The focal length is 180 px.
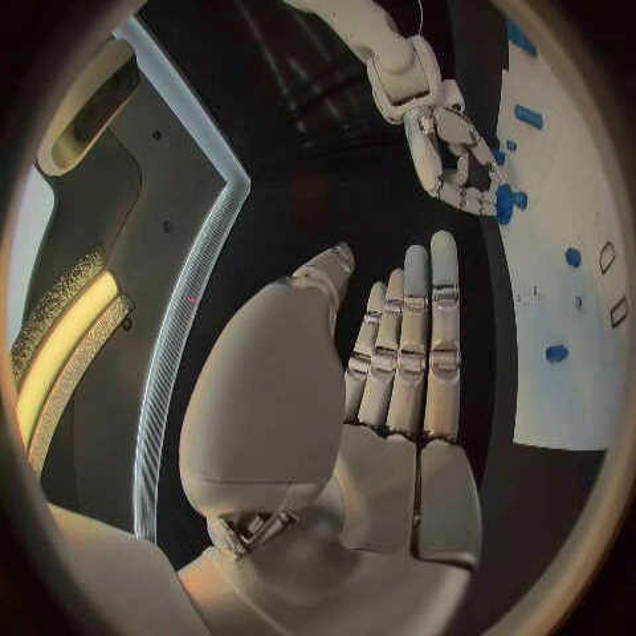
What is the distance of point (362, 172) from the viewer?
3.164 ft

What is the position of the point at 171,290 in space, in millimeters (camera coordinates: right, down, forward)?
(-958, -138, 922)

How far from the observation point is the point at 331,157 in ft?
3.773

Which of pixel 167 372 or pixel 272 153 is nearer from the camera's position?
pixel 167 372

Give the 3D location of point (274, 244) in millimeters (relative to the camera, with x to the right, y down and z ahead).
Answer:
(-266, -342, 1001)

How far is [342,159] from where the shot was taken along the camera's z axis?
42.90 inches

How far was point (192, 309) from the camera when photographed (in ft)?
3.379

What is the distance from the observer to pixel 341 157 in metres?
1.108

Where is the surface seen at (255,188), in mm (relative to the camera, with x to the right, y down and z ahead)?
(-587, -927, 1403)

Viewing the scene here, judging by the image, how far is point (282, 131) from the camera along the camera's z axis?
1.126 metres

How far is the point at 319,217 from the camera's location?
3.109ft

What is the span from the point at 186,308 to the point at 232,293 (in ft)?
1.223

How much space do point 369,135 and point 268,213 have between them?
84.5 cm

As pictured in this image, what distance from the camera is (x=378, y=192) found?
0.859 m

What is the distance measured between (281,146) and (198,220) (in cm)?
81.4

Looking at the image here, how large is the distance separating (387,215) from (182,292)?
50.11 inches

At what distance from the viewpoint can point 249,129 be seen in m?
1.140

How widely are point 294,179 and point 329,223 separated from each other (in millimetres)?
574

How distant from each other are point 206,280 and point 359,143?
1340 mm

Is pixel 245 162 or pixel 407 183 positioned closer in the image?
pixel 407 183

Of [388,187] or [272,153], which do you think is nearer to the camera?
[388,187]
